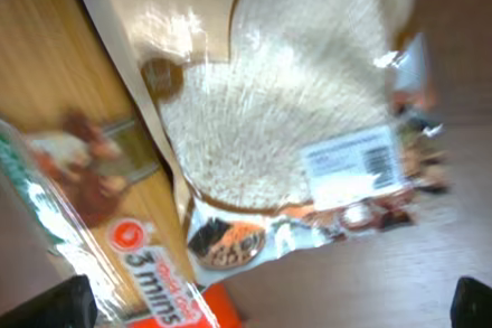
[request] how much sideways and how much vertical for the gripper to target the bag @ (x=17, y=67)
Roughly is fine.
[reply] Shift it 12cm to the left and 4cm up.
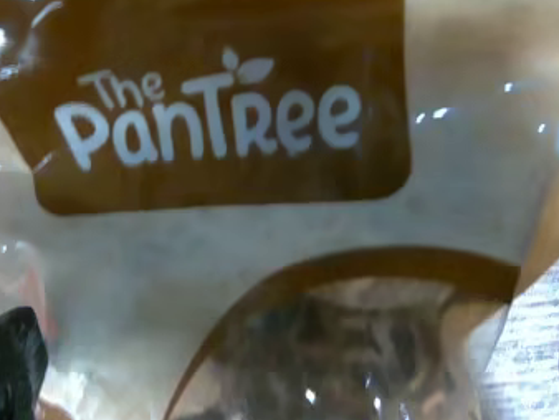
[request] how much sideways and how much vertical for the gripper to target the bag @ (x=248, y=88)
Roughly is fine.
[reply] Shift it 1cm to the left and 4cm up.
